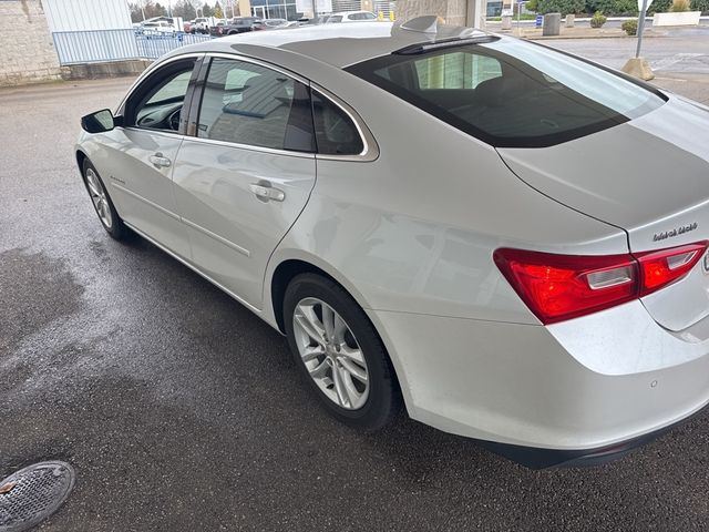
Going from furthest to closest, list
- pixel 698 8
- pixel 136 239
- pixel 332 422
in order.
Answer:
1. pixel 698 8
2. pixel 136 239
3. pixel 332 422

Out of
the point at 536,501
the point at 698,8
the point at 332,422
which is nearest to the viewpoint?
the point at 536,501

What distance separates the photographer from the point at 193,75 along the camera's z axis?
3041mm

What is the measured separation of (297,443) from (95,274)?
2554mm

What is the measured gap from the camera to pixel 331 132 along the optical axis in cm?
218

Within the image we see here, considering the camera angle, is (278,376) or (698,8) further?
(698,8)

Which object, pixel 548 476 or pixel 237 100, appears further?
pixel 237 100

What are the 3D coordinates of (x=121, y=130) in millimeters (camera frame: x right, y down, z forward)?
(-1588, -924, 3701)

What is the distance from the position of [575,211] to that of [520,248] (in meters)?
0.19

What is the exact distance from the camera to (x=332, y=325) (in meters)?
2.32

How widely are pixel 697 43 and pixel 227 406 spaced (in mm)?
23701

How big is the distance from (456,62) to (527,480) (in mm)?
1837

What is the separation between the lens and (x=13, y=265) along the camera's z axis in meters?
4.41

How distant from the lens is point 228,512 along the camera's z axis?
6.84ft

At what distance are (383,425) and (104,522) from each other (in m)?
1.14

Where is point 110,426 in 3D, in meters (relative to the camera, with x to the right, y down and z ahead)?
(-1.16, 0.76, 2.57)

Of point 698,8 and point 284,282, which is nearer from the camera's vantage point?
point 284,282

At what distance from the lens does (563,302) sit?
1.52m

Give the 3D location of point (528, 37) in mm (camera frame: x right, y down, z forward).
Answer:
(9032, -11842, 28141)

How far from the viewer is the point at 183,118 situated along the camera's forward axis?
306cm

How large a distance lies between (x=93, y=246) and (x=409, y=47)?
11.2 ft

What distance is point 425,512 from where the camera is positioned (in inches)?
79.8

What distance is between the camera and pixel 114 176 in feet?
12.9
